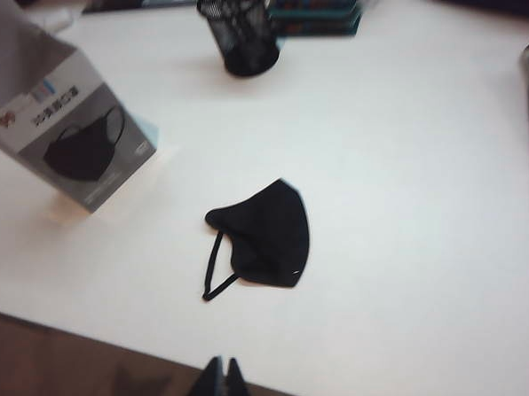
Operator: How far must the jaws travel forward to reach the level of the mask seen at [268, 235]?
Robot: about 28.7 cm
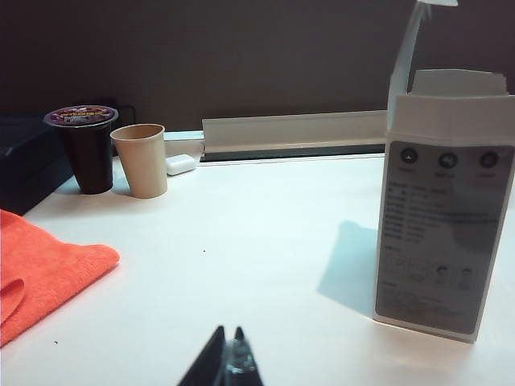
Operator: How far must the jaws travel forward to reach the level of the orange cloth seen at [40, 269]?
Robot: about 22.4 cm
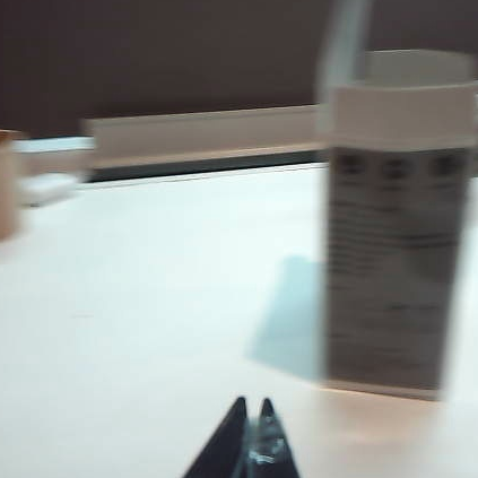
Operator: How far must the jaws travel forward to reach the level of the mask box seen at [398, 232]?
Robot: about 16.4 cm
